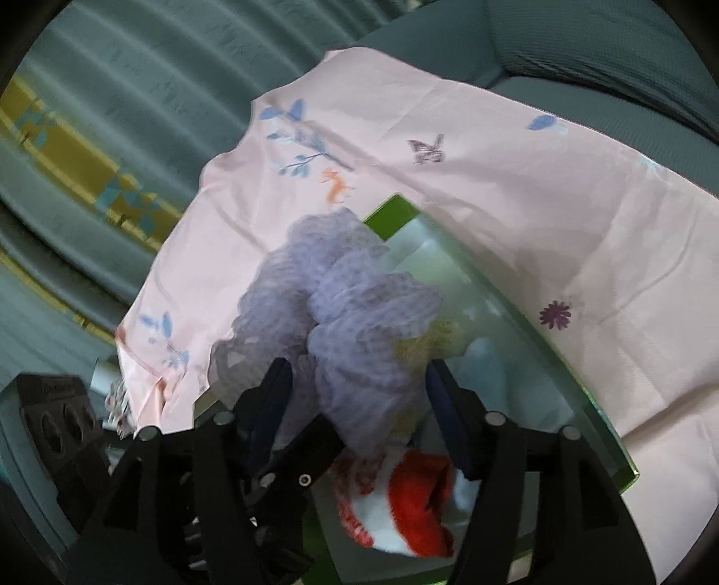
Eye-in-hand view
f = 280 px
whether the spot at pixel (500, 425) is farther from the viewer than the spot at pixel (386, 232)
Format: JSON
=> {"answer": false}
Need the farther of the spot at pixel (233, 266) and the spot at pixel (390, 397) from the camera. Format: JSON
=> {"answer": "spot at pixel (233, 266)"}
What's the range from the camera to the spot at pixel (457, 308) (centimeters)? Format: JSON
=> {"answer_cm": 22.5}
How far away from the viewer does the spot at pixel (314, 150) sit (centimeters)? Format: JSON
=> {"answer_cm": 41.8}
camera to the spot at pixel (479, 378) distance pls
In centimeters, please. Format: JSON
=> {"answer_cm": 11.7}
Tell me how far it is between the spot at pixel (479, 378) and the spot at pixel (500, 425). In centimeters, please. Format: JSON
=> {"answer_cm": 4.9}
Estimate how far the spot at pixel (457, 308) lies from the spot at pixel (314, 150) in the physical scene. In centimeters, please. Format: JSON
=> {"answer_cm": 35.7}
If you stretched a string from the spot at pixel (390, 397) straight to the spot at pixel (386, 232), how long would it be (centimeters)? Format: JSON
=> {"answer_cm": 19.1}
